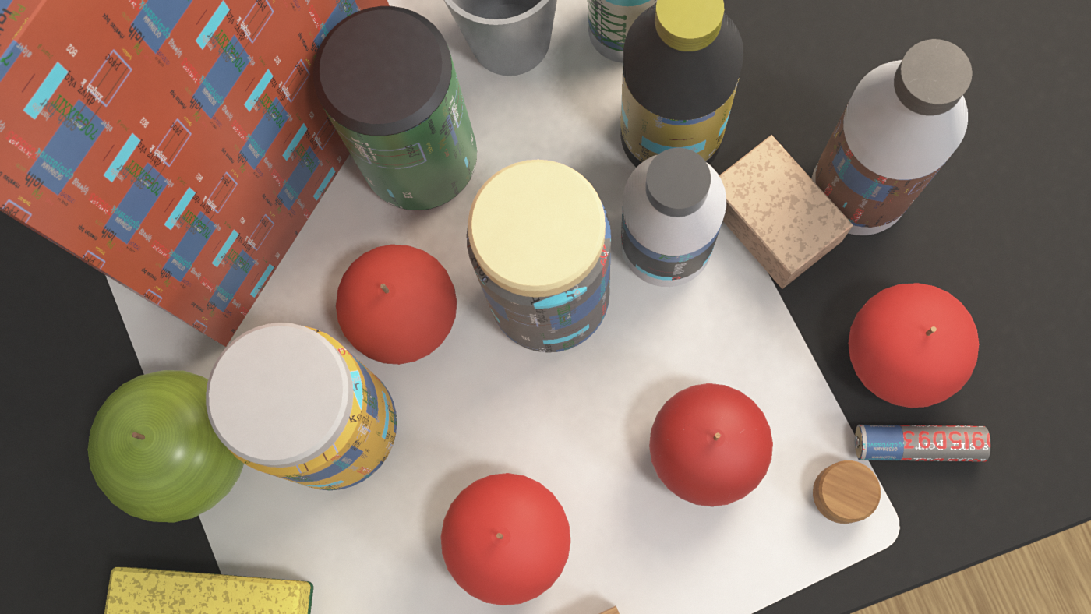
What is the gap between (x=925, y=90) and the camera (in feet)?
1.64

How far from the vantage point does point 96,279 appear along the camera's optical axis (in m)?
0.66

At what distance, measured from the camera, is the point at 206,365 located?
64.7 cm

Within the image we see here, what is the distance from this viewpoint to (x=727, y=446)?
22.32 inches

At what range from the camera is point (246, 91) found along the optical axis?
0.52 metres

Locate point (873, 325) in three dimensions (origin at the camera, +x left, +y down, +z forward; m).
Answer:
(-0.163, 0.009, 0.585)

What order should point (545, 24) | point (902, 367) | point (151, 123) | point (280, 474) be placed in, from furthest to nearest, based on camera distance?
point (545, 24) → point (902, 367) → point (280, 474) → point (151, 123)

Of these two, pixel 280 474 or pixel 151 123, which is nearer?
pixel 151 123

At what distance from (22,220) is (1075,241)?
524mm

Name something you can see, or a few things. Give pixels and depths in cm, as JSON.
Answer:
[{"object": "can", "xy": [397, 106], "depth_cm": 54.5}]

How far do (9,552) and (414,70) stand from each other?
341 mm

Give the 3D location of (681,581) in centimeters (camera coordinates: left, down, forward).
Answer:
(-7.1, 14.2, 60.8)

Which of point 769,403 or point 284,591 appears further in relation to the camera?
point 769,403

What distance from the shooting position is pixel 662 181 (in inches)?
21.50

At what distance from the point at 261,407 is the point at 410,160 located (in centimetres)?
14.5

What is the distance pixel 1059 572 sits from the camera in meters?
1.41

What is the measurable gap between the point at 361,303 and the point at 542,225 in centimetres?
12.5

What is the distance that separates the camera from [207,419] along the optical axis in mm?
578
